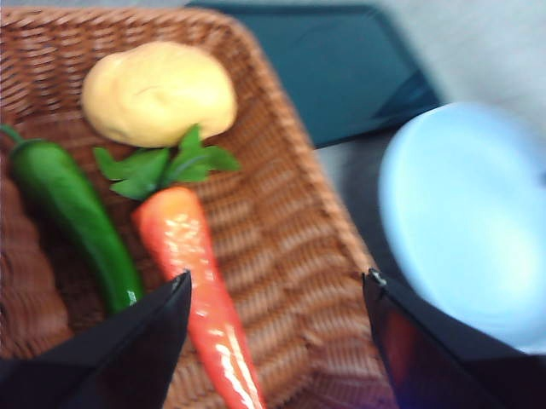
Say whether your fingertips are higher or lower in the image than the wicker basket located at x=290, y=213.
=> lower
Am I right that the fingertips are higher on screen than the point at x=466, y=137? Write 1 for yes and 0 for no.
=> 0
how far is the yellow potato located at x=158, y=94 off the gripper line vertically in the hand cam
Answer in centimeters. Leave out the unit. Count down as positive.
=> -5.3
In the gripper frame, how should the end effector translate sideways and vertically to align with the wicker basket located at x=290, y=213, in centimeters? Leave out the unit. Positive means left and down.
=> -0.8, 2.6
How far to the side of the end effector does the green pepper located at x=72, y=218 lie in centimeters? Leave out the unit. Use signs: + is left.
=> 11.0
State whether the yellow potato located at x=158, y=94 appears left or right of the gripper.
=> left
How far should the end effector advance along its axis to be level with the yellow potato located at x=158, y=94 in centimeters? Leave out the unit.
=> 12.2
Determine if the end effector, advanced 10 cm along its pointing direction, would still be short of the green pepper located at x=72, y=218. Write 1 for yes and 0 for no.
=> 0
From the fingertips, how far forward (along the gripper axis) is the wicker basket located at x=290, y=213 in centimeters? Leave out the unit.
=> 12.9
